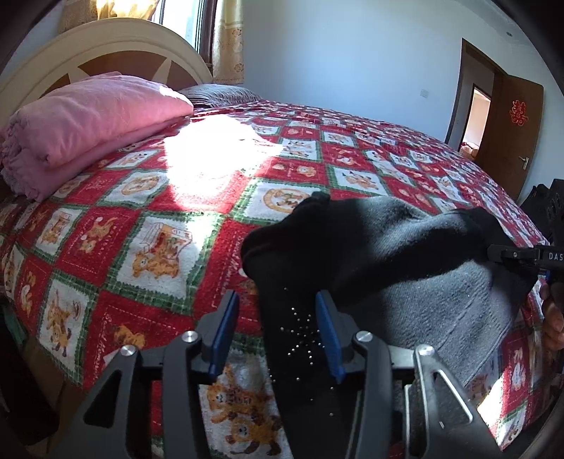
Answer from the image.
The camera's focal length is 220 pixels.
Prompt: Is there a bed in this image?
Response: Yes

